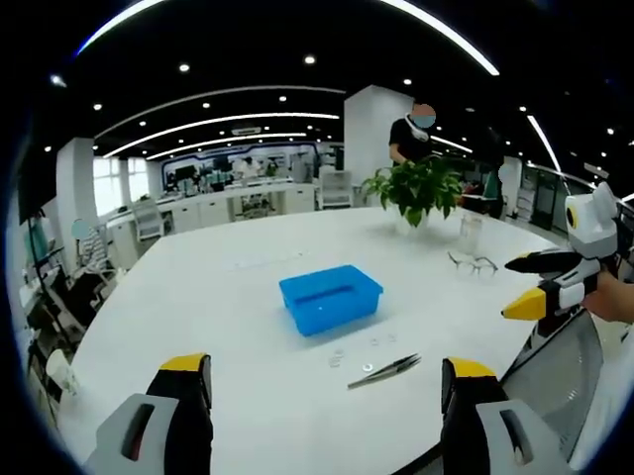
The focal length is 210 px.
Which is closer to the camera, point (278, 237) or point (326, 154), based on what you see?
point (278, 237)

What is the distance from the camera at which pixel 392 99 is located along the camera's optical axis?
2.529 m

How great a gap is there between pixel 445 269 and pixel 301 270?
1.355 ft

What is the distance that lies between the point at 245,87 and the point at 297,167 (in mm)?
1781

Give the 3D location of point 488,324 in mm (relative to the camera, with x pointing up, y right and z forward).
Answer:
(-137, 332, 323)

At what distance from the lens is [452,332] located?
321 mm

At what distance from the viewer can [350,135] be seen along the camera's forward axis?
3290 mm

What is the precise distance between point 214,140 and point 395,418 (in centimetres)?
623.8

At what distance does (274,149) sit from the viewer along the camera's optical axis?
4899 millimetres

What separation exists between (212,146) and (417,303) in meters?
6.098

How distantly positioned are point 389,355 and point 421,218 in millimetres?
544

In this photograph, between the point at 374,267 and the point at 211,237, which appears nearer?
the point at 374,267

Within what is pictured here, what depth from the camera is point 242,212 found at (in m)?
4.202

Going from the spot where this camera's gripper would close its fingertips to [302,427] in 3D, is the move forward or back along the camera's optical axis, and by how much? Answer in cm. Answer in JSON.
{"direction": "forward", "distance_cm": 7.3}

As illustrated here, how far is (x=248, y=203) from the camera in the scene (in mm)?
4258

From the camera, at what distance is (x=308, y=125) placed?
4790mm

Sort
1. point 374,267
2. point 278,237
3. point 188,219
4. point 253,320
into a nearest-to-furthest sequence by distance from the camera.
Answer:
point 253,320
point 374,267
point 278,237
point 188,219

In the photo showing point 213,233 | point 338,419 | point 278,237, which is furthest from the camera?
point 213,233

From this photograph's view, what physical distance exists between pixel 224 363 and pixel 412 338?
0.313 meters

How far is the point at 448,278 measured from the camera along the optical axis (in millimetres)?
497

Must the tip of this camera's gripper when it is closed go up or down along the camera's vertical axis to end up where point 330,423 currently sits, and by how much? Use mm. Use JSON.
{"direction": "down", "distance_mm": 140}

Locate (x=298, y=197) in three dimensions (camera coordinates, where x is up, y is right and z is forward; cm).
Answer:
(80.4, -39.3, 267.6)

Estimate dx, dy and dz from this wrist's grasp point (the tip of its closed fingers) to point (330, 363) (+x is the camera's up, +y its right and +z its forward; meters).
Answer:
(-0.099, 0.000, 0.168)

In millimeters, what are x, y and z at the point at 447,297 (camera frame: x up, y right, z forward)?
(-91, 275, 423)

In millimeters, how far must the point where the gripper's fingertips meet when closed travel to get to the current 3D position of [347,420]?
162

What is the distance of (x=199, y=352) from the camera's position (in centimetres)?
27.9

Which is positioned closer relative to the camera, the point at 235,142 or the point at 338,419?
the point at 338,419
